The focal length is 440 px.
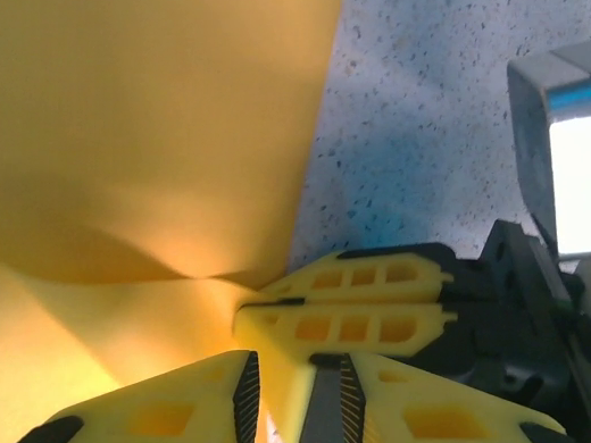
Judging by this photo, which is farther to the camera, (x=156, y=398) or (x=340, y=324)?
(x=340, y=324)

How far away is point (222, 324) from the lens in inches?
5.66

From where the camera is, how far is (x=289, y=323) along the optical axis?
0.417ft

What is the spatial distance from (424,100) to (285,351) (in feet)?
0.391

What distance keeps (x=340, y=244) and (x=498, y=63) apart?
0.398 ft

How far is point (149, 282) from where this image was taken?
0.126 metres

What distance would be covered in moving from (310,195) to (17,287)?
0.299ft

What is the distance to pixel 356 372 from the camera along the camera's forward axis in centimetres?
7.8

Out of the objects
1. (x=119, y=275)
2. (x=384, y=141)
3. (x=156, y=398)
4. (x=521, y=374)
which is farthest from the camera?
(x=384, y=141)

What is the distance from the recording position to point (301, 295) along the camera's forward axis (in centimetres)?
13.7

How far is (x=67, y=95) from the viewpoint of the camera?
102 millimetres

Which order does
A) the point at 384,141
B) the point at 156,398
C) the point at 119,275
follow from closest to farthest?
the point at 156,398 → the point at 119,275 → the point at 384,141

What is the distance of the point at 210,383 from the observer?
7.4cm

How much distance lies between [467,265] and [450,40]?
0.100 m

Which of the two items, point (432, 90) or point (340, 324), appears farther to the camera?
point (432, 90)

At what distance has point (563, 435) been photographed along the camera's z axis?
0.196 ft

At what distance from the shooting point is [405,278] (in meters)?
0.139

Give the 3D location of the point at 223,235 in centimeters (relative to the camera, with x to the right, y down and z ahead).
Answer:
(-2.2, 0.4, 13.7)

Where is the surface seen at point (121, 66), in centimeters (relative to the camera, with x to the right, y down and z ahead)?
(-4.3, -3.9, 10.8)

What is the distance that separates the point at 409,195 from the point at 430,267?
61mm

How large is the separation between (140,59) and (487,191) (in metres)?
0.182

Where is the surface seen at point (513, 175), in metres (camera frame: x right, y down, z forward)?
(0.119, -0.025, 0.239)

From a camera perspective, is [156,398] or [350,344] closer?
[156,398]
